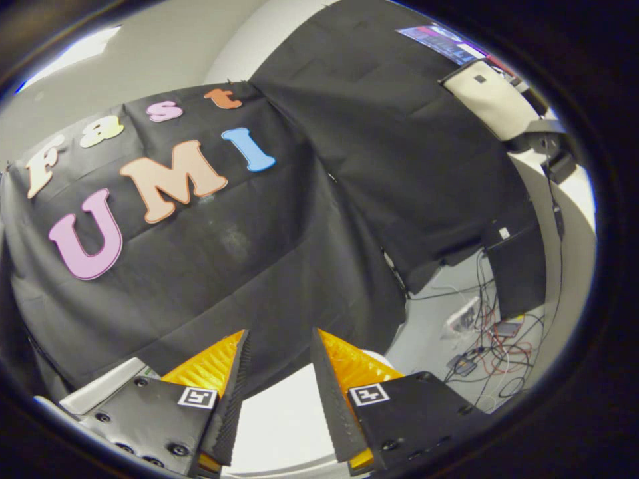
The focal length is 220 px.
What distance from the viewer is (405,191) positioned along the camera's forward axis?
3.127 feet

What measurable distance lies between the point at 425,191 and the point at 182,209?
100.1 centimetres

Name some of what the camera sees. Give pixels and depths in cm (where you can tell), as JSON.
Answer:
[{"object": "beige panel", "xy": [491, 100]}, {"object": "black cloth wall", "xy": [251, 266], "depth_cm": 70.9}]

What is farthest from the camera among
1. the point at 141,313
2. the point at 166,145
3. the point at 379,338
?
the point at 379,338

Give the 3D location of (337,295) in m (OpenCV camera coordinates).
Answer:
(0.078, 0.256, 0.846)

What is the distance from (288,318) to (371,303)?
1.242ft

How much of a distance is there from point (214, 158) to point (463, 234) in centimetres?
120.1

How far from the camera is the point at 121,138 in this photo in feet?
1.73

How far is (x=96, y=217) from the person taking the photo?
428mm

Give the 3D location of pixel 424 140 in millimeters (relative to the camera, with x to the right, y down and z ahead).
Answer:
(480, -492, 784)

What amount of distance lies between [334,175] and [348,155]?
0.14 meters

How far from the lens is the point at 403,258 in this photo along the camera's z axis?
1075 mm

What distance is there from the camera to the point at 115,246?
0.46 meters

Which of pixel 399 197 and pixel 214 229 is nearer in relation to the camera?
pixel 214 229

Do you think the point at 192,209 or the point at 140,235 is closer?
the point at 140,235

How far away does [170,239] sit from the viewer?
1.879 ft

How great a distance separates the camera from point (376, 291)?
3.061ft

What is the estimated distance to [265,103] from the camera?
3.340 ft
